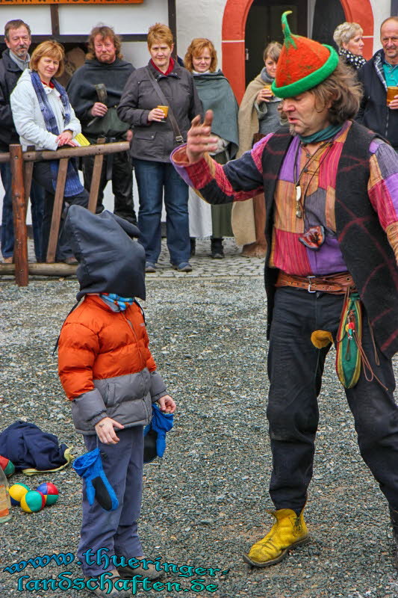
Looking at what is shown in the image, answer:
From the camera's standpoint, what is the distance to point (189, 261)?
17.2m

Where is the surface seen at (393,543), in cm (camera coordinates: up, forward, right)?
(-98, 671, 78)

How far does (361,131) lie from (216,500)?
2152mm

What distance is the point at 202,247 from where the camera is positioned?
19.2 m

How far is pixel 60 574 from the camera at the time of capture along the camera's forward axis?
6.37 meters

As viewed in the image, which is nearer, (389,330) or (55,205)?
(389,330)

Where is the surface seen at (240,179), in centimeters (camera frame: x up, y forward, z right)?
(47, 660, 16)

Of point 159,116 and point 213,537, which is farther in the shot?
point 159,116

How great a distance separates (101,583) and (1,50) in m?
14.7

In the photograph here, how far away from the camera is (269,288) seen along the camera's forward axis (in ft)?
21.6

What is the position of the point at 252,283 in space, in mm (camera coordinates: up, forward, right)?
(140, 15281, 491)

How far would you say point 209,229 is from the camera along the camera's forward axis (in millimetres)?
17578

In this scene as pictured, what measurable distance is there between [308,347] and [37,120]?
8.85m

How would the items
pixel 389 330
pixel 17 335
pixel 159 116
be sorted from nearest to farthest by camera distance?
pixel 389 330 < pixel 17 335 < pixel 159 116

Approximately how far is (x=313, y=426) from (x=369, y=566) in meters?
0.58

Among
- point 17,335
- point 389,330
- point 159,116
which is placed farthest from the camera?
point 159,116

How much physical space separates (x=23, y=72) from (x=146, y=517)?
8746 mm

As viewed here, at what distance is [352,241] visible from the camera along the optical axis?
589 centimetres

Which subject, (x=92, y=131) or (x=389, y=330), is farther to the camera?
(x=92, y=131)

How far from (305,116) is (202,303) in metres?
8.01

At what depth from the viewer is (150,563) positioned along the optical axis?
252 inches

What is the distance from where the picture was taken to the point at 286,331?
6387 millimetres

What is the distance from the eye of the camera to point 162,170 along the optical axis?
15.8m
